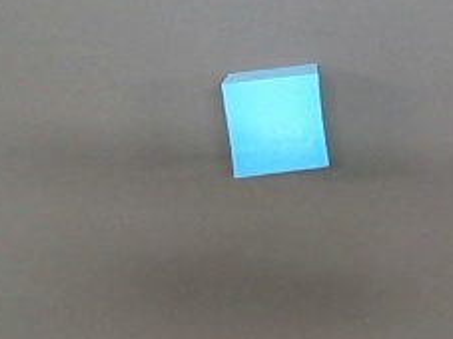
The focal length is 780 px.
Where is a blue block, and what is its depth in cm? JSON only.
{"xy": [270, 104], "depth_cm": 48.0}
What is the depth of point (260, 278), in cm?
57.1
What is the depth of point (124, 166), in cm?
55.1
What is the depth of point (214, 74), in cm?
53.5
